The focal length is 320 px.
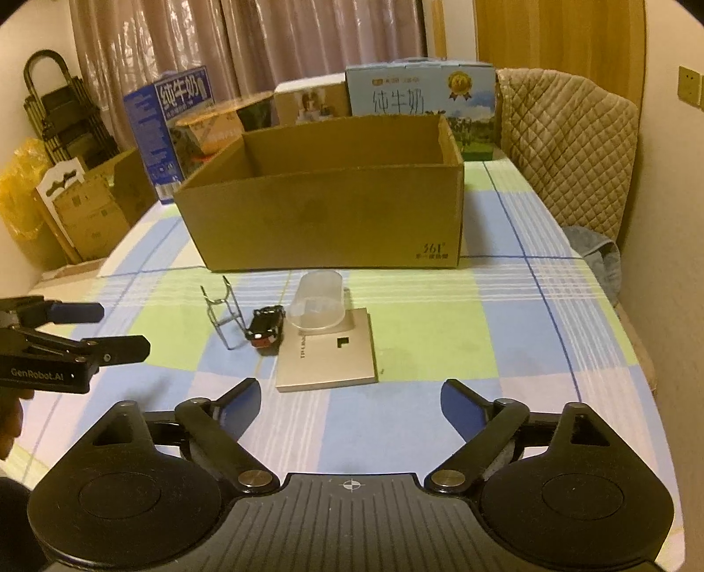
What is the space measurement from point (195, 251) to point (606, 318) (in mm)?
569

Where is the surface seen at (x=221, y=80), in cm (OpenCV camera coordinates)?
(-63.1, -108.8, 123.2)

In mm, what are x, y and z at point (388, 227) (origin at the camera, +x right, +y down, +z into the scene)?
(39, -81, 340)

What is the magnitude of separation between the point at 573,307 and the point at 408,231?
203 millimetres

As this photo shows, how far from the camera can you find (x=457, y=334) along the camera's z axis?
30.3cm

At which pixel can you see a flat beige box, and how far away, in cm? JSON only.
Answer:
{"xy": [328, 352], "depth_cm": 29.6}

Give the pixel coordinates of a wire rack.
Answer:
(223, 315)

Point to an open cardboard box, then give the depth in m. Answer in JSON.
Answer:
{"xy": [326, 216], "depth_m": 0.340}

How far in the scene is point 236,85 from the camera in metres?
1.235

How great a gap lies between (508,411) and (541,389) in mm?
204

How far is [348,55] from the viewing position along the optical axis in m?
1.146

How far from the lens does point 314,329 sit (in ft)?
1.009

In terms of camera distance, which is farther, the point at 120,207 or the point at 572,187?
the point at 120,207

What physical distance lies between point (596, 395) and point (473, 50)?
73.0 cm

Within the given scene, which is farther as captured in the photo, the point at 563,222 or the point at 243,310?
the point at 563,222

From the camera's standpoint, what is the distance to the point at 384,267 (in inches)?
15.21

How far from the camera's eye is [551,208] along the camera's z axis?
2.246 ft

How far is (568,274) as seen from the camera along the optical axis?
1.103 ft

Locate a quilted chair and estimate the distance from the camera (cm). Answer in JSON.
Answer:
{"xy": [568, 145], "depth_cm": 57.6}

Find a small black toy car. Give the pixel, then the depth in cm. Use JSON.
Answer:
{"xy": [265, 328], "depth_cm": 31.1}

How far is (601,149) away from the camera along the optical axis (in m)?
0.554

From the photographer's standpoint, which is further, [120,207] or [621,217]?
[120,207]
